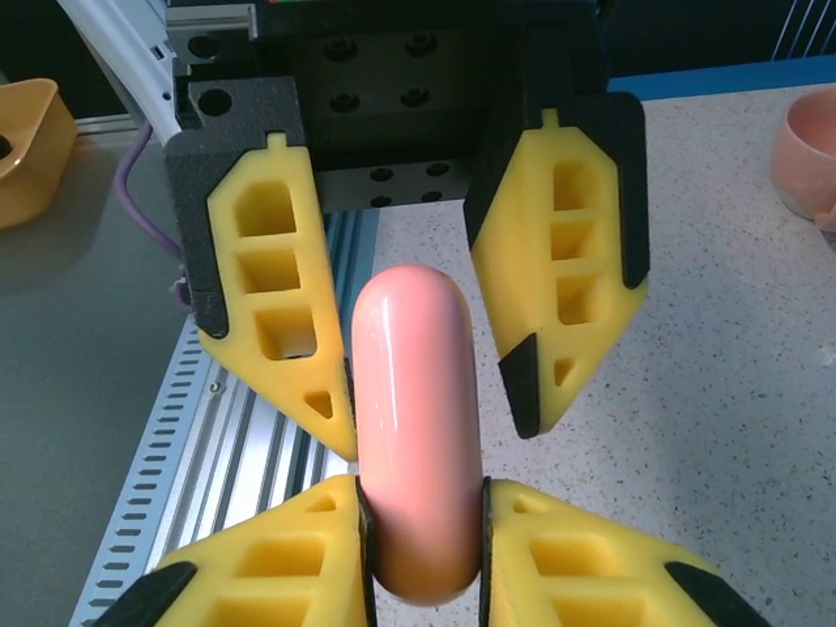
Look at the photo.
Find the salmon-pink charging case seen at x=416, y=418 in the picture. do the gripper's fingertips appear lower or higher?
lower

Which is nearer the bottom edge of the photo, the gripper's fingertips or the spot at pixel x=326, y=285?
the gripper's fingertips

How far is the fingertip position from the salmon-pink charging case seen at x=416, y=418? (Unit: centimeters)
2.4

